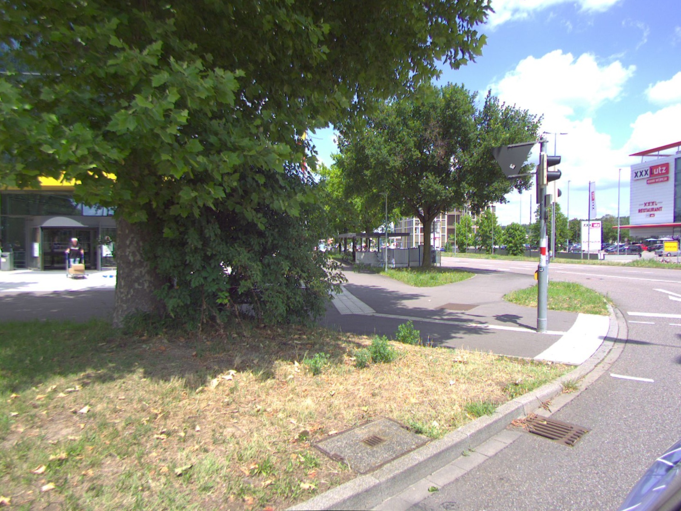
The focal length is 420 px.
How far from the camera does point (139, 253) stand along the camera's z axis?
5.64 meters

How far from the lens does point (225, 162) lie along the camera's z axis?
13.5 feet

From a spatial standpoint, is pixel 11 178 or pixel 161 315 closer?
pixel 11 178

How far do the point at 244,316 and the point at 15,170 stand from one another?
3.65m

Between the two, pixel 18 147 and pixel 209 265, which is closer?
pixel 18 147

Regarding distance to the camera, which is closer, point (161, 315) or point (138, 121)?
point (138, 121)

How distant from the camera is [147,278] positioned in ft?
19.0

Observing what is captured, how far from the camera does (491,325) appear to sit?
8.70 meters

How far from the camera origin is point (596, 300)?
1149 cm

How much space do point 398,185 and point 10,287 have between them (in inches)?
778

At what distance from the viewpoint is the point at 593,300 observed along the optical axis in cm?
1141

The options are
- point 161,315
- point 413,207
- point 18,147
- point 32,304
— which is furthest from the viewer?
point 413,207

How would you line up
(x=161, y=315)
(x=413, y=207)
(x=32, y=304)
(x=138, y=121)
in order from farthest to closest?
1. (x=413, y=207)
2. (x=32, y=304)
3. (x=161, y=315)
4. (x=138, y=121)

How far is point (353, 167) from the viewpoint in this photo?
81.4 ft

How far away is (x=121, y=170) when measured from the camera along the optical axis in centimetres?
435

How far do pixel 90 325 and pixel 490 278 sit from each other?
16734 mm

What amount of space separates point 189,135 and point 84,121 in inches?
40.7

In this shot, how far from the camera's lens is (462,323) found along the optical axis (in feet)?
29.3

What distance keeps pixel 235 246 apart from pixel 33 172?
7.28 ft

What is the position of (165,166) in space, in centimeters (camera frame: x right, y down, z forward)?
(-163, -79, 387)

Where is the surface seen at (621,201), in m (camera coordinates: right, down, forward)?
(43.53, -8.12, 66.34)

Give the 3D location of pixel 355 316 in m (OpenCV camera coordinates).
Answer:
(0.34, 1.40, 10.08)

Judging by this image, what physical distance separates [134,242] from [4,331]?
12.2 ft
